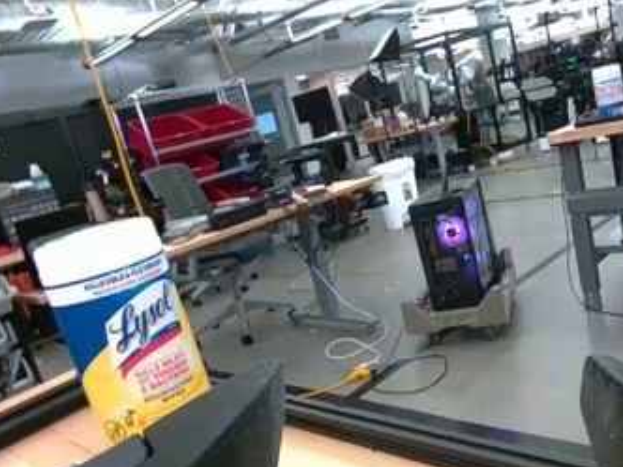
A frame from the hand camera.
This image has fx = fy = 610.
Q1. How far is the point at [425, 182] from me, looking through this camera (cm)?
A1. Around 485.5 cm.

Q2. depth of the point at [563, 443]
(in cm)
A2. Roughly 37.9 cm.

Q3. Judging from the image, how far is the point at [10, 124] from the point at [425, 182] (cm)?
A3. My estimate is 301.7 cm.

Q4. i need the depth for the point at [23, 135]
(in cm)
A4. I'd say 455.2 cm.

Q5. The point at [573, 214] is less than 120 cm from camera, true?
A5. no

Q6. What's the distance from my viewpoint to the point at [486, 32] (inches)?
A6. It's about 187.0 in away.

